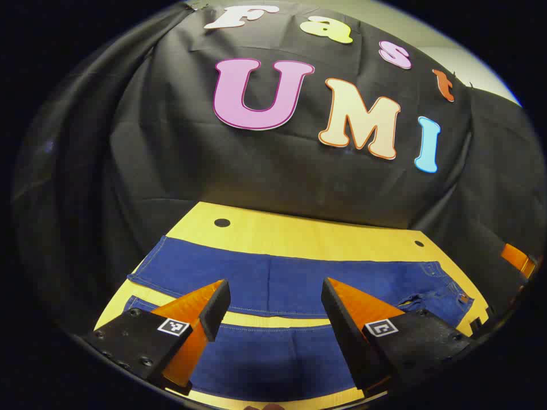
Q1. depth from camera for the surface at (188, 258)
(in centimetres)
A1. Estimated at 38 cm.

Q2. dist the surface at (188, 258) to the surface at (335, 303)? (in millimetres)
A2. Approximately 373 mm.

